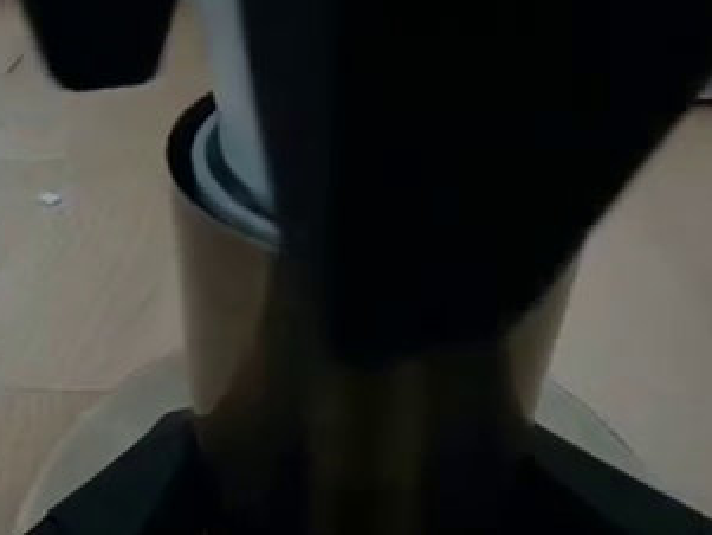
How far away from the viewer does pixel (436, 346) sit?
6.3 centimeters
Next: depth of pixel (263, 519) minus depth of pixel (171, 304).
-9.2 centimeters
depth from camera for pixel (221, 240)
6.4 centimeters
